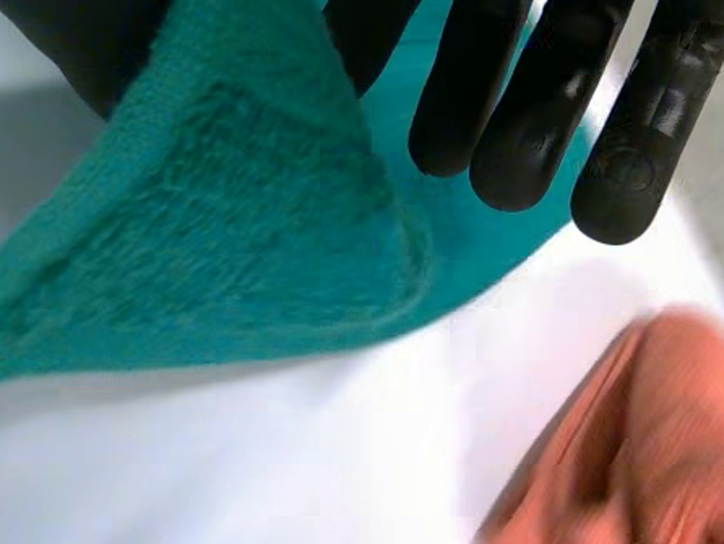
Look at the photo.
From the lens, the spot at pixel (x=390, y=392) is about 8.3 inches away.
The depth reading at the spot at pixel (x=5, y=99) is 6.1 inches.
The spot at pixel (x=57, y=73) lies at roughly 6.5 inches from the camera.
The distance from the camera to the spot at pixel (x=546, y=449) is 9.7 inches.
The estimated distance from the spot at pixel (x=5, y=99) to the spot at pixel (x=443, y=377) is 6.2 inches.
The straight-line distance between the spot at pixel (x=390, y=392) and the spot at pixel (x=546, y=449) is 3.0 inches.
